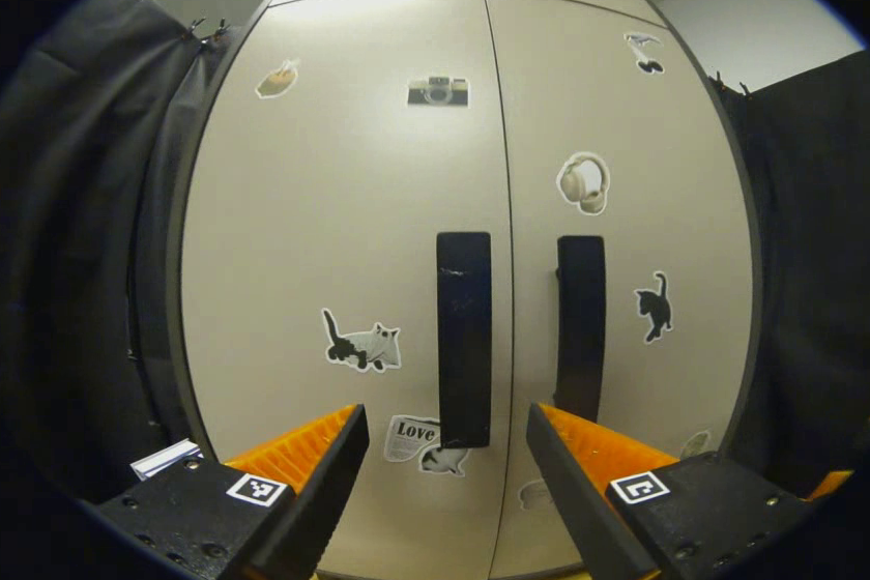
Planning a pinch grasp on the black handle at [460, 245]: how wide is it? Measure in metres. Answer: About 0.027 m.
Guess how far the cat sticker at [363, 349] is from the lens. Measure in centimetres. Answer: 19.4 cm from the camera.
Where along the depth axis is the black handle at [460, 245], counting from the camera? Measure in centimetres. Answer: Looks like 16.9 cm.
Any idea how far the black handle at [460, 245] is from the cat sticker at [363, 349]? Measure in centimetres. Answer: The distance is about 9.5 cm.
